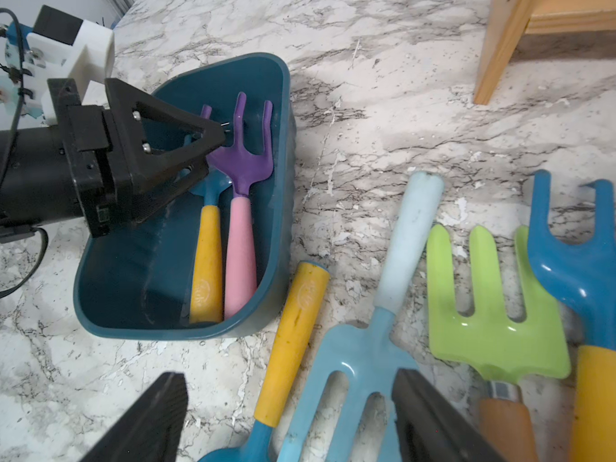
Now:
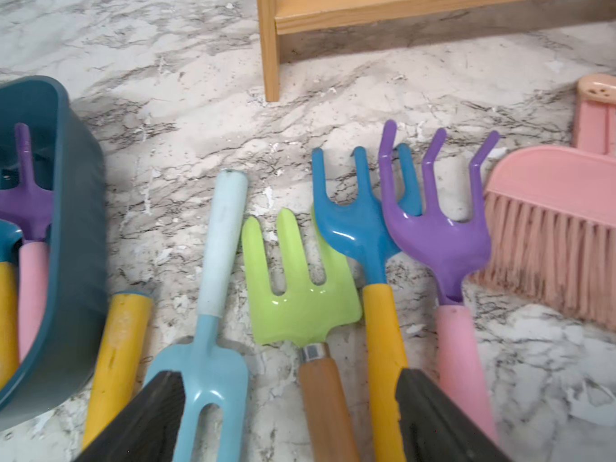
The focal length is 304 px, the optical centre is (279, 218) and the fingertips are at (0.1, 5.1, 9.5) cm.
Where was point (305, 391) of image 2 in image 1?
[485, 426]
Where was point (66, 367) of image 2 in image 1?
[262, 310]
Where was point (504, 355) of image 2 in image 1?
out of view
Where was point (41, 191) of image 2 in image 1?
[247, 153]
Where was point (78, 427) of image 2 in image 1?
[253, 359]
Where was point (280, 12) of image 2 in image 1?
[538, 8]
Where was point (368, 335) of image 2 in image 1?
[579, 401]
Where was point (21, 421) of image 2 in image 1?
[215, 337]
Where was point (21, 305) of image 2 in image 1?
[231, 247]
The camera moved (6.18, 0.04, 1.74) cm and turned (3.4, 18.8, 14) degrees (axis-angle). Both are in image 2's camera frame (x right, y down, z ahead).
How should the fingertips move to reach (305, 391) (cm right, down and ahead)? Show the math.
In image 1: (485, 426)
Lens distortion: small
Without the rotation = (485, 426) rotated by (-3.4, -18.8, -14) degrees = (405, 378)
Shift in x = 405 - 305 = 100 px
Pixels from centre = 405 - 279 = 126 px
Depth = (focal length * move right - pixels from centre * move ahead) / shift = (304 * 6.18 - 126 * 1.74) / 100 = (1878.72 - 219.24) / 100 = 1659.48 / 100 = 16.6 cm
Right of the camera: about 1.4 cm
Down from the camera: about 8.8 cm
Offset = (right, down, depth) - fingertips = (1.4, 8.8, 16.6) - (0.1, 5.1, 9.5) = (1.3, 3.7, 7.1) cm
Between the fingers? no
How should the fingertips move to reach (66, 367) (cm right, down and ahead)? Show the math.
In image 1: (262, 310)
Lens distortion: small
Without the rotation = (262, 310) rotated by (-3.4, -18.8, -14) degrees = (184, 351)
Shift in x = 184 - 66 = 118 px
Pixels from centre = 184 - 279 = -95 px
Depth = (focal length * move right - pixels from centre * move ahead) / shift = (304 * 6.18 - (-95) * 1.74) / 118 = (1878.72 - (-165.3)) / 118 = 2044.02 / 118 = 17.3 cm
Right of the camera: about -12.2 cm
Down from the camera: about 7.9 cm
Offset = (right, down, depth) - fingertips = (-12.2, 7.9, 17.3) - (0.1, 5.1, 9.5) = (-12.3, 2.8, 7.8) cm
Between the fingers? no
